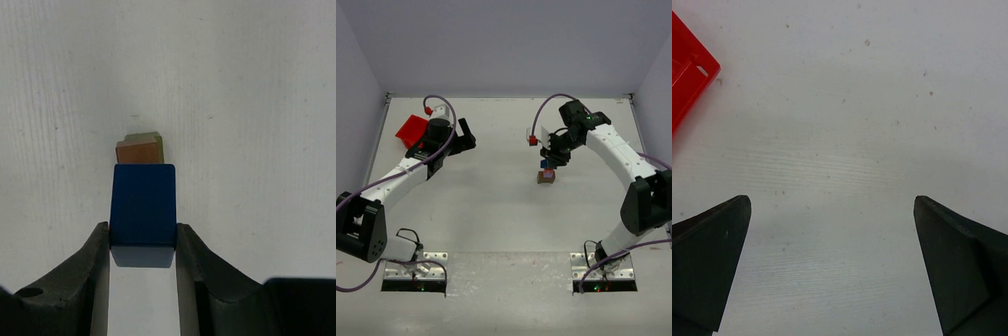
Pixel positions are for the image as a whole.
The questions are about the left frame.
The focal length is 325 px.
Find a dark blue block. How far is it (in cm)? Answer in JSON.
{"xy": [143, 203], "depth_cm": 13.7}
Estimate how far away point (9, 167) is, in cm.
28.3
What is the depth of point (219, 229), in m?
0.310
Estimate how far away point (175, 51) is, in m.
0.264
